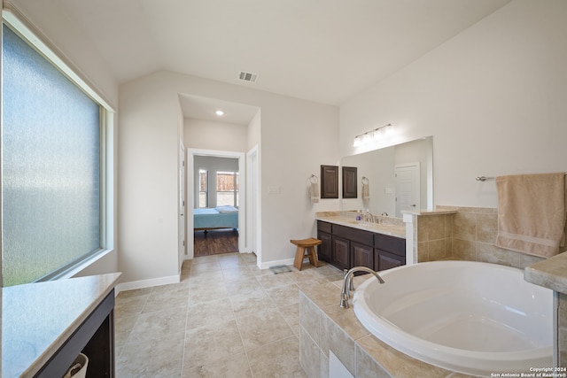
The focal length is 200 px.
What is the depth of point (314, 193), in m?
3.418
